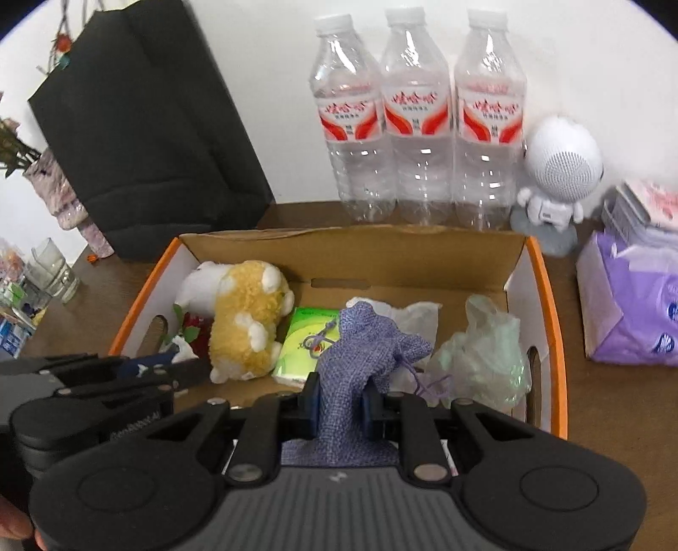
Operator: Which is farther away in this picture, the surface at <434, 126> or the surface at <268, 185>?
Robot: surface at <268, 185>
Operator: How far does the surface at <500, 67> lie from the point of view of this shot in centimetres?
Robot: 16.9
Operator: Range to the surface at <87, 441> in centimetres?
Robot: 8.2
